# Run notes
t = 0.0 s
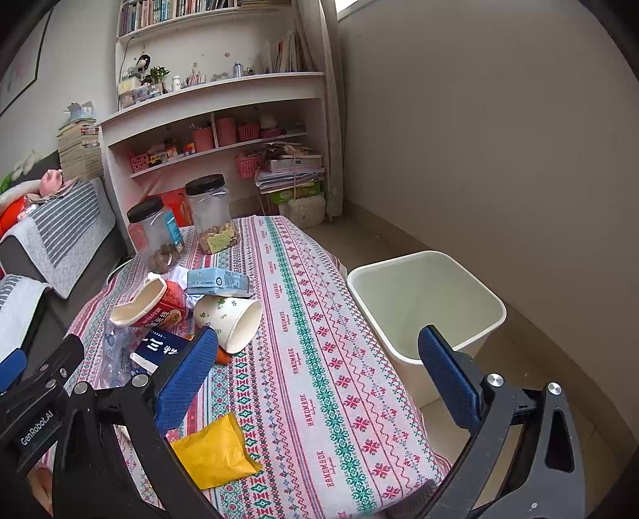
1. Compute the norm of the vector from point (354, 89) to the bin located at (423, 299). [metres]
0.93
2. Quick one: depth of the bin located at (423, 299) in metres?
0.50
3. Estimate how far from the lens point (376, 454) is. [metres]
0.18
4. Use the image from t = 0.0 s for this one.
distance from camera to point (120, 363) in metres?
0.22
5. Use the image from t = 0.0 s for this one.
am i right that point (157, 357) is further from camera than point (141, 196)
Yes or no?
No
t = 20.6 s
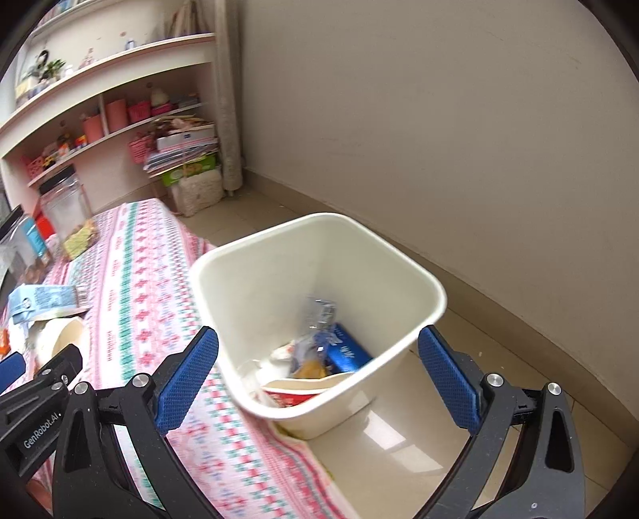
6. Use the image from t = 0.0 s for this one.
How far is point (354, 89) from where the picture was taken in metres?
0.89
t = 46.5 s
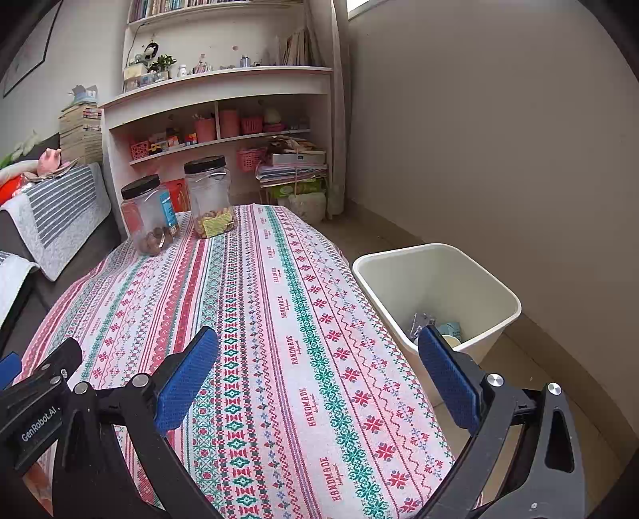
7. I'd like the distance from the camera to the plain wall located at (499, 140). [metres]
0.44
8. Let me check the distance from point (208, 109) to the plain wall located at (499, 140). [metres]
1.21
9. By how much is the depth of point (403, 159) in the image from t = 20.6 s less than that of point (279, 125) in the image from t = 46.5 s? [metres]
0.60
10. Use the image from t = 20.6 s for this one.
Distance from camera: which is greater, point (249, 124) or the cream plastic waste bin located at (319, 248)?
point (249, 124)
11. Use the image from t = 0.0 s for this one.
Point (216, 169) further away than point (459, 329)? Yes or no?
Yes
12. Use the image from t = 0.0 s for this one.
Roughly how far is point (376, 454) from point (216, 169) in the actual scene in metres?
1.41
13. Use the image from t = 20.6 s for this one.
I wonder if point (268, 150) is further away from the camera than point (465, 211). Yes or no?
Yes
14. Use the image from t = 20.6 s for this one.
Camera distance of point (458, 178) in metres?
0.40
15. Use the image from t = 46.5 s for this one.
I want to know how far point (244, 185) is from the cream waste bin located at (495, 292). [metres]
1.30
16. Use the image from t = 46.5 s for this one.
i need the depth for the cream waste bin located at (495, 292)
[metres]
0.32
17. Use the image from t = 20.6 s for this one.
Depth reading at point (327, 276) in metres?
0.39
